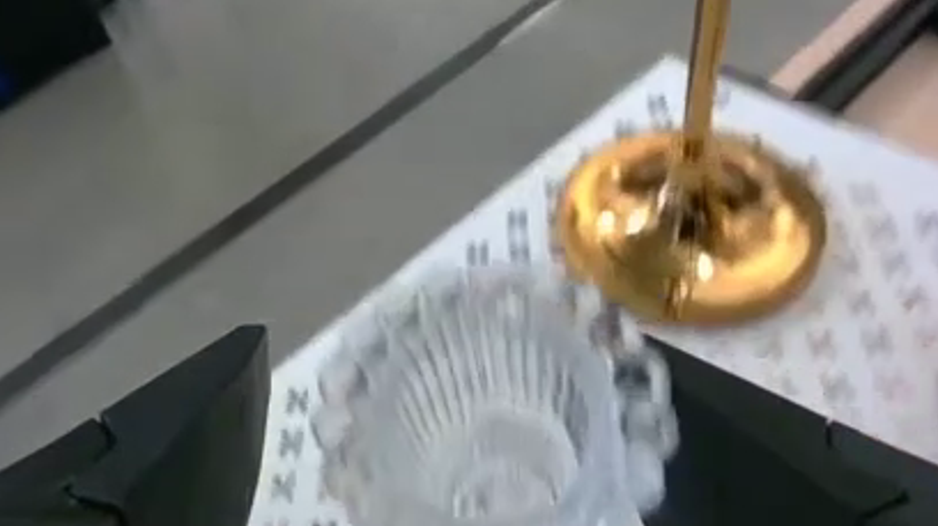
Looking at this frame, how far are the fingertips from the tall brass candle stick holder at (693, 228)?
1: 63 millimeters
2: 39 millimeters
3: 104 millimeters
4: 24 millimeters
3: 104 millimeters
